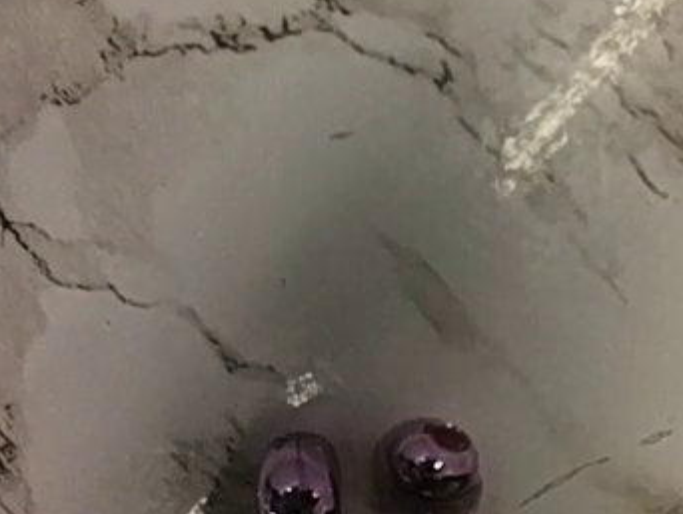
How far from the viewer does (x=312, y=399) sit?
0.319 feet

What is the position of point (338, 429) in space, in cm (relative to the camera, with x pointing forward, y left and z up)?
(9.7, 0.1, -2.5)

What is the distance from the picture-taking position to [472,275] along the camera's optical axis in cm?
9.3

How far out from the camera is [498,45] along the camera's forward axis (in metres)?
0.090

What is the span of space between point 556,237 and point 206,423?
0.057 metres

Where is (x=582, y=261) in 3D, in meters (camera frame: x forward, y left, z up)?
(0.091, -0.033, -0.001)

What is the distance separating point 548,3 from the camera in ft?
0.292

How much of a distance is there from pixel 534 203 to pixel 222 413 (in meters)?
0.054

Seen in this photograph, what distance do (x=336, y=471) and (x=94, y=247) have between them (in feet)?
0.159

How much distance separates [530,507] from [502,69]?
63 mm

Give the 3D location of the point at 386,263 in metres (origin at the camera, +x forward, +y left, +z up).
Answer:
(0.095, -0.006, -0.001)

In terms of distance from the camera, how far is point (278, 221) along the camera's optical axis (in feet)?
0.316

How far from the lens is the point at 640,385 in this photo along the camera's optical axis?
3.57 inches

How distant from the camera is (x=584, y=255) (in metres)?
0.091

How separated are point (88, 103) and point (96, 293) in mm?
29

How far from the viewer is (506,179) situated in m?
0.092

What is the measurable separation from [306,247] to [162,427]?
0.036 metres

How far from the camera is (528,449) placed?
0.094 metres
